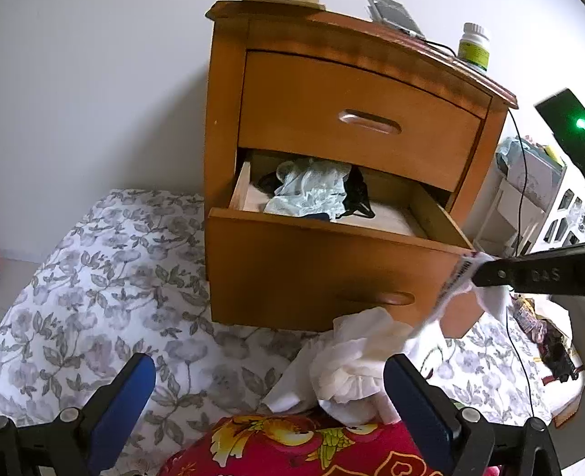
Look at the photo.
The distance from the camera to the grey floral quilt @ (96, 292) is 443 mm.
The real-world distance between the grey floral quilt @ (96, 292) and the surface at (408, 449) is approximately 566 mm.
Relative to the camera, the wooden nightstand @ (359, 100) sits at a depth of 360 mm.
Between the surface at (35, 257) and the pale blue garment @ (309, 187), the object deeper in the scene is the surface at (35, 257).
In this photo, of the surface at (411, 89) and the surface at (221, 336), the one closer to the camera is the surface at (411, 89).
As far as I can tell, the surface at (375, 224) is 484 mm from the camera.
Measured from the camera, the surface at (130, 71) is 601 mm away.
